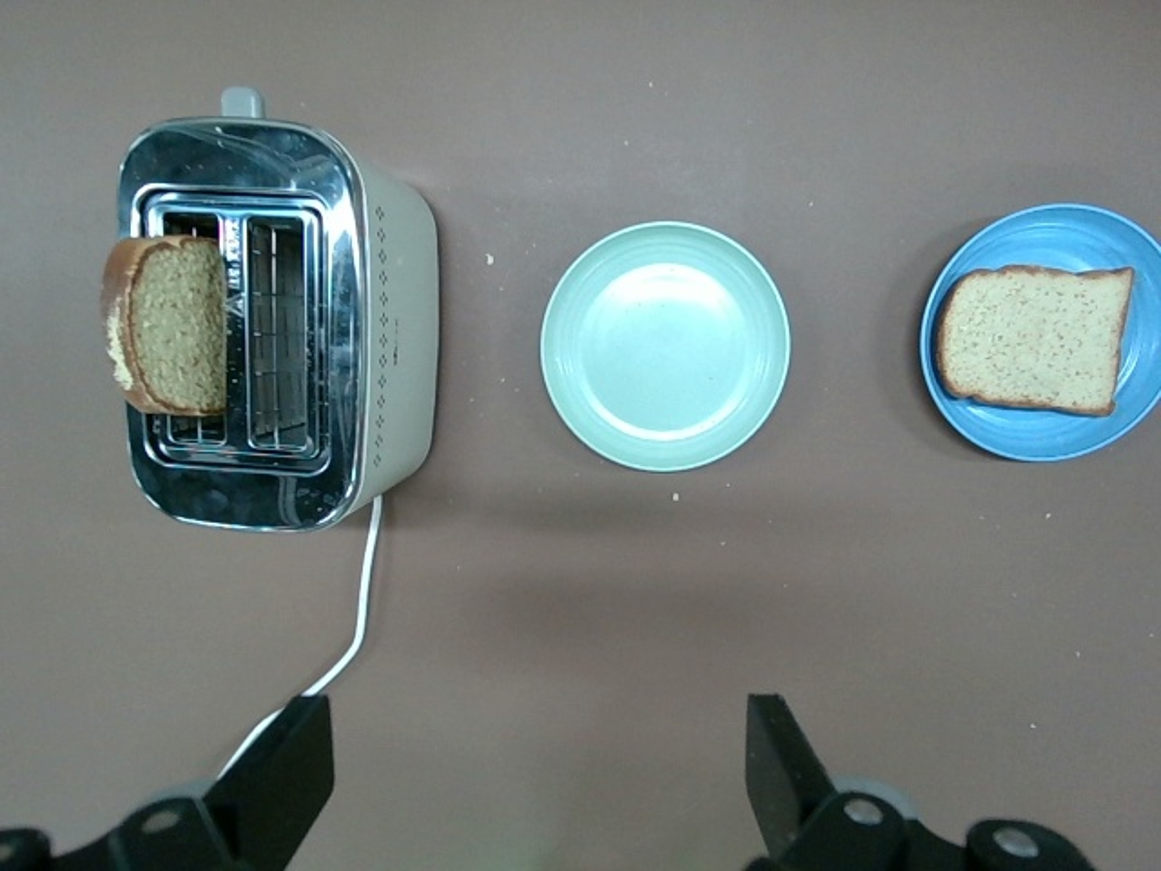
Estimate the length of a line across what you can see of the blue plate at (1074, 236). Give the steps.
Physical size ≈ 19.6 cm
Edges: (1040, 207), (1040, 459)
Size in the image = 459 - 207 = 252 px
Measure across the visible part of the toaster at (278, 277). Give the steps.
Physical size ≈ 24.3 cm
Edges: (272, 120), (290, 530)
Size in the image = √((290 - 272)² + (530 - 120)²) = 410 px
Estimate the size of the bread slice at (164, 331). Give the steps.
Physical size ≈ 10.0 cm
Edges: (164, 236), (164, 412)
Size in the image = 412 - 236 = 176 px
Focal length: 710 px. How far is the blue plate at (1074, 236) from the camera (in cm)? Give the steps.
Distance from the camera = focal length × physical size / size in the image = 710 × 19.6 / 252 = 55.2 cm
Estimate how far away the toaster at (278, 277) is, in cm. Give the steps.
Distance from the camera = focal length × physical size / size in the image = 710 × 24.3 / 410 = 42.1 cm
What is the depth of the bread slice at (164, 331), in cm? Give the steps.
Distance from the camera = focal length × physical size / size in the image = 710 × 10.0 / 176 = 40.3 cm
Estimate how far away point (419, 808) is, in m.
0.667
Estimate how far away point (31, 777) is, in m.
0.689
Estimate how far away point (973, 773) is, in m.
0.625
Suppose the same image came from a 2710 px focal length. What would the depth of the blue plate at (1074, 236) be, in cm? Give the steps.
Distance from the camera = focal length × physical size / size in the image = 2710 × 19.6 / 252 = 210.8 cm
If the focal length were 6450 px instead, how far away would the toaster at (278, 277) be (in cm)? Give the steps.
Distance from the camera = focal length × physical size / size in the image = 6450 × 24.3 / 410 = 382.3 cm
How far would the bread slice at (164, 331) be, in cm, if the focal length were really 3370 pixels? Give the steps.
Distance from the camera = focal length × physical size / size in the image = 3370 × 10.0 / 176 = 191.5 cm
